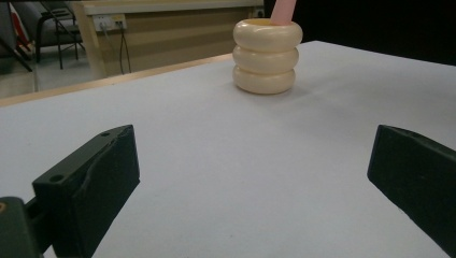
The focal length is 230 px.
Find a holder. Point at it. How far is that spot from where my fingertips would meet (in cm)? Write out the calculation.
Where the fingertips would meet: pixel (248, 133), depth ≈ 11.2 cm
Holder: pixel (264, 57), depth ≈ 33.6 cm
Forward = object depth - fingertip depth = 33.6 - 11.2 = 22.4 cm
Right of the fingertips ≈ 4.2 cm
Down from the fingertips ≈ -10.5 cm
Distance = √(forward² + right² + down²) = √(22.4² + 4.2² + (-10.5)²) = 25.1 cm
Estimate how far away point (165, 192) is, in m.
0.20
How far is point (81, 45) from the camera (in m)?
3.03
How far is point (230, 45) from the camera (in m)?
1.89
